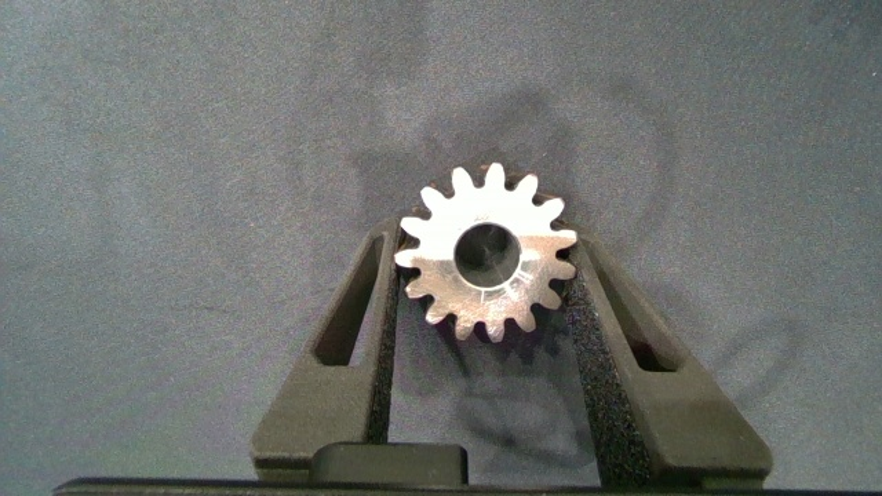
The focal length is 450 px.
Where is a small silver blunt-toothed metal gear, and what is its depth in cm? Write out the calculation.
Location: (513, 267)
Endpoints: (458, 168), (510, 319)
Size in pixels = √((510 − 458)² + (319 − 168)²) = 160 px
True size ≈ 3.8 cm
Distance from the camera = focal length × true size / size in pixels = 450 × 3.8 / 160 = 10.7 cm
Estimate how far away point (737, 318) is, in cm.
13.6
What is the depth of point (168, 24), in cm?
11.9
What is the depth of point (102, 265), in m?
0.13
